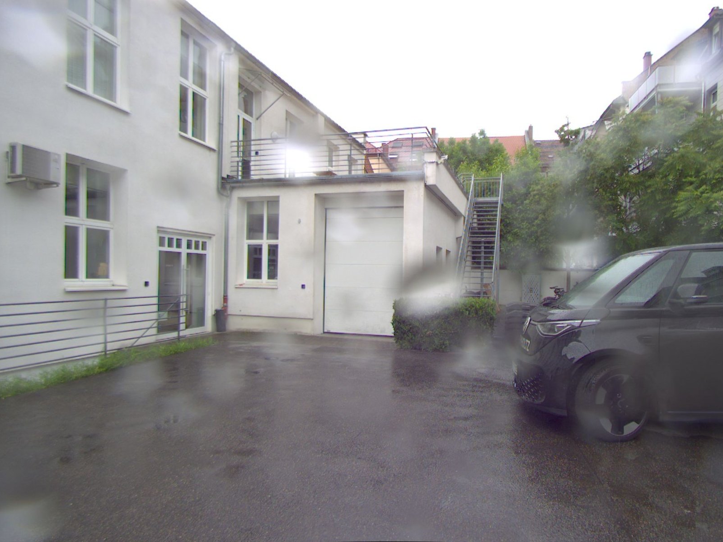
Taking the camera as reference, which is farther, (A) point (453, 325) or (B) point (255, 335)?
(B) point (255, 335)

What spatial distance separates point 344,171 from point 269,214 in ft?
14.5

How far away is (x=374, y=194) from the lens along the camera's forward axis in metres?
11.9

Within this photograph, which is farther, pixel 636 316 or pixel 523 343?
pixel 523 343

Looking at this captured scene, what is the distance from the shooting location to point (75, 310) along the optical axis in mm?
8860

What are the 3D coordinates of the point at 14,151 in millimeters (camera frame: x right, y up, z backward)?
(-5479, 1822, -7468)

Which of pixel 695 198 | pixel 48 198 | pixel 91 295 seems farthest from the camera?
pixel 695 198

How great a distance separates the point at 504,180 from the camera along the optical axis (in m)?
20.8

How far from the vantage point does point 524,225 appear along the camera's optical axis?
800 inches

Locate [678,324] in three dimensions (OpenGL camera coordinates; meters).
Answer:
(2.95, -0.47, -3.93)

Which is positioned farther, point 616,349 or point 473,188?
point 473,188

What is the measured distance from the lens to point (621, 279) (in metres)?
4.09

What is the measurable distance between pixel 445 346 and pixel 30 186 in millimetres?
7912

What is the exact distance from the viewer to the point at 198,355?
1248 centimetres

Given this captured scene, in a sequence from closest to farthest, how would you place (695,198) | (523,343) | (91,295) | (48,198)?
(523,343) → (48,198) → (91,295) → (695,198)

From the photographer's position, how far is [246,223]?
13.2m

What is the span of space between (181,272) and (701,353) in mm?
10900

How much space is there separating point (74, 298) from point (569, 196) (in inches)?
590

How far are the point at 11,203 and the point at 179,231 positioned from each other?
3967 mm

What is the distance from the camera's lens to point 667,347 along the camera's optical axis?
3932mm

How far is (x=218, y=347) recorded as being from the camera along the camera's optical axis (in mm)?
12687

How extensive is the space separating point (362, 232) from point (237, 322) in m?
4.24

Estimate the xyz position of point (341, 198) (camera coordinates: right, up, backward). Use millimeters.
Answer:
(-542, 1910, -12302)
